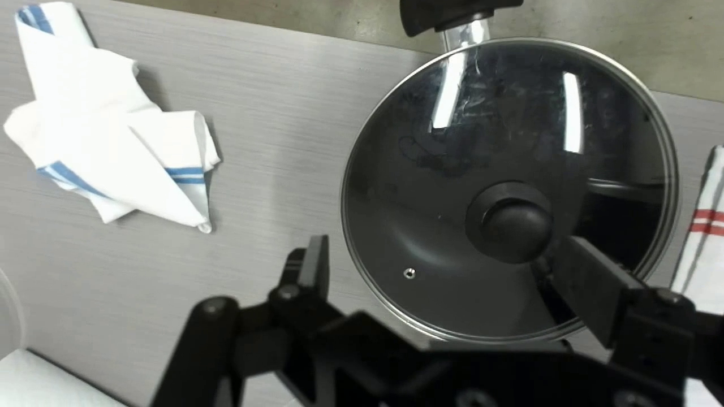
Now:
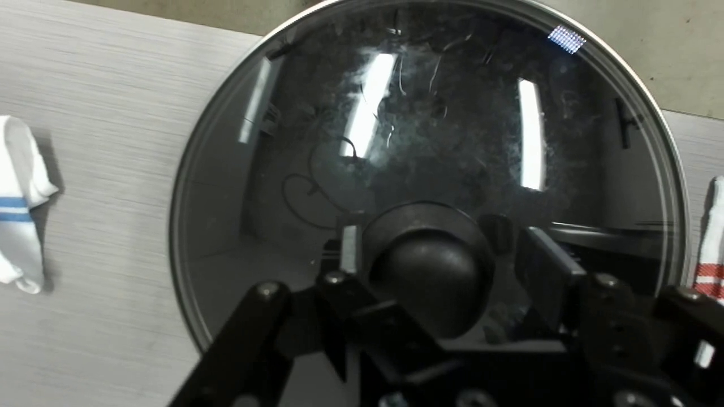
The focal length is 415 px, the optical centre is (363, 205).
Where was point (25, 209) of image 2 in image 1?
[201, 175]
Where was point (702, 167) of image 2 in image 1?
[704, 138]
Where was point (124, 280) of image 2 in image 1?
[268, 223]
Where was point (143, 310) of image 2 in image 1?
[282, 245]
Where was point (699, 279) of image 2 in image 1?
[695, 220]
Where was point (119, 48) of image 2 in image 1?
[260, 53]
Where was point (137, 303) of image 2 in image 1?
[278, 240]
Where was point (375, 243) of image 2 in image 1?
[480, 206]
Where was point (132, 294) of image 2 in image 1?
[274, 234]
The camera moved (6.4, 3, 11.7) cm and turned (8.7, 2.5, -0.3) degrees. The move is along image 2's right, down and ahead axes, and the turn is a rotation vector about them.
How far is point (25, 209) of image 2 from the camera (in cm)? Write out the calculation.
Match in image 1: (201, 175)
Lens distortion: small
Corrected for the turn = (201, 175) rotated by (-8.7, -2.5, 0.3) degrees = (180, 237)
Parallax in x = 180 − 25 = 155 px
Pixels from centre = 180 − 363 = -183 px
Depth = (focal length × move right − pixels from centre × move ahead) ÷ parallax = (415 × 6.4 − (-183) × 11.7) ÷ 155 = (2656 − (-2141.1)) ÷ 155 = 4797.1 ÷ 155 = 30.9 cm
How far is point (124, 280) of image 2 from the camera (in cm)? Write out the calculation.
Match in image 1: (268, 223)
Lens distortion: small
Corrected for the turn = (268, 223) rotated by (-8.7, -2.5, 0.3) degrees = (246, 287)
Parallax in x = 246 − 124 = 122 px
Pixels from centre = 246 − 363 = -117 px
Depth = (focal length × move right − pixels from centre × move ahead) ÷ parallax = (415 × 6.4 − (-117) × 11.7) ÷ 122 = (2656 − (-1368.9)) ÷ 122 = 4024.9 ÷ 122 = 33.0 cm
